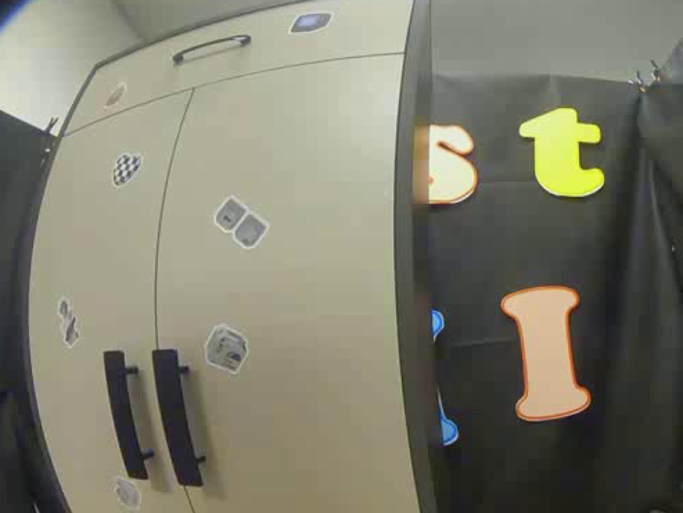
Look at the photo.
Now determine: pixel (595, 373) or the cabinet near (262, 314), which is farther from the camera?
Pixel (595, 373).
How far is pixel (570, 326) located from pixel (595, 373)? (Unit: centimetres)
~13.0 cm.
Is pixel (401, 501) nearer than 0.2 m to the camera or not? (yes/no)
No.
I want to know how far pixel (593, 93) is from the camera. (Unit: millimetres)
~974 mm.
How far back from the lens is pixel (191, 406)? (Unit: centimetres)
~42.4 cm.
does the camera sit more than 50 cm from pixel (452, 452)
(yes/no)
Yes.
